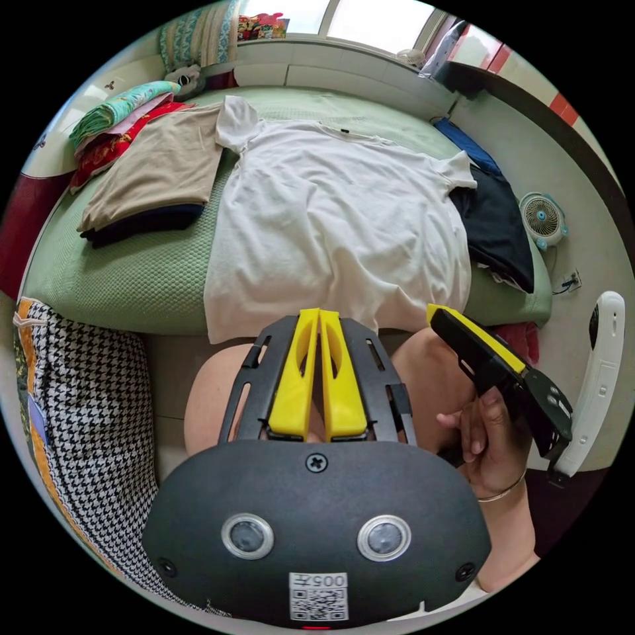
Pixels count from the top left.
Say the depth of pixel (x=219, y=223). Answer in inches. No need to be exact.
It's 10 in away.
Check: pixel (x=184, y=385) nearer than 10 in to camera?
No
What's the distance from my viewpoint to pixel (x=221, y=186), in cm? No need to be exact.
I'd estimate 27 cm.
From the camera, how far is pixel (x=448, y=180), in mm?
328 mm, roughly.
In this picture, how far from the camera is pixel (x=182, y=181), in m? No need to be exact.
Maybe 0.21 m.
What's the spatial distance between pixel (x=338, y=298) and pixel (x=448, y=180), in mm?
Best guess: 456 mm.
